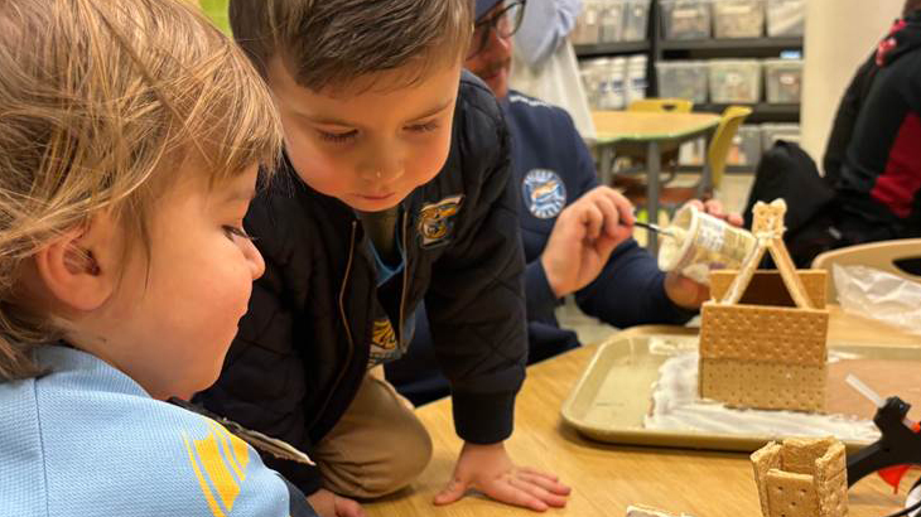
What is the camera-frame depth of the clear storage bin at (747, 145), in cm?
651.0
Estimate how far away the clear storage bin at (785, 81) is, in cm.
625.4
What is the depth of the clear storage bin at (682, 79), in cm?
654.7
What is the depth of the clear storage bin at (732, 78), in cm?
641.0
